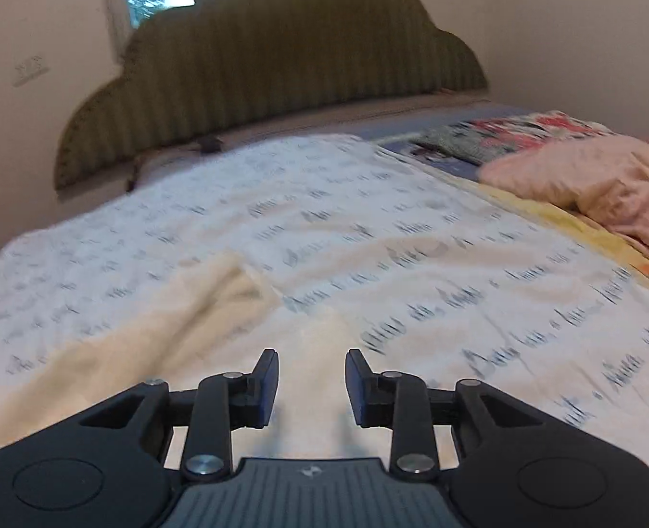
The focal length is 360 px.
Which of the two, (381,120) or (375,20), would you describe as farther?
(375,20)

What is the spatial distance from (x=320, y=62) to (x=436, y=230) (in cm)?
127.9

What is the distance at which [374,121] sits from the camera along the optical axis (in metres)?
1.08

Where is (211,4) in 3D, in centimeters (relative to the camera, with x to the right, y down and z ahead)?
(-41.6, -99.0, 105.3)

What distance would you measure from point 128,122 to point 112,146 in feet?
0.36

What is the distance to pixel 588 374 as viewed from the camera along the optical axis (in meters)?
0.17

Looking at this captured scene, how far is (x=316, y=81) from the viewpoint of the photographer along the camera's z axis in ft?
4.46

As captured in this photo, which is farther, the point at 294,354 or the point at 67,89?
the point at 67,89

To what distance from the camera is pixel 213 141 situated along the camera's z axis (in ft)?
3.37

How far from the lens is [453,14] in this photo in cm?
145.3

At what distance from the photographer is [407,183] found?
0.48 meters

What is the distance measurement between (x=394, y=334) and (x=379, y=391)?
14.2cm

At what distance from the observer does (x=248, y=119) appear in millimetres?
1326

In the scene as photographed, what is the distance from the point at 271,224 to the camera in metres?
0.39

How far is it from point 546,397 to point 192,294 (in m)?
0.25

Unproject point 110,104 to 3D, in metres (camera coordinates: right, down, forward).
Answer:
(-0.789, -0.605, 1.074)

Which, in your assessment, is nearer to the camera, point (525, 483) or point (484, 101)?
point (525, 483)

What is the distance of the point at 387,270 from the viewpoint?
295mm

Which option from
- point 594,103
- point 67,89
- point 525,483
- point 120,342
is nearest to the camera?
point 525,483

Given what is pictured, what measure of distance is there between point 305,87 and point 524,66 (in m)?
1.17

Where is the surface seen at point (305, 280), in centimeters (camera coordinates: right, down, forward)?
(-1.6, 1.3, 30.0)

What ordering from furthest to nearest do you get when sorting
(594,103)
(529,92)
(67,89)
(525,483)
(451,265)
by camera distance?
(529,92) → (594,103) → (67,89) → (451,265) → (525,483)

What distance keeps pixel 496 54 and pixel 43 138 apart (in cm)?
220.7
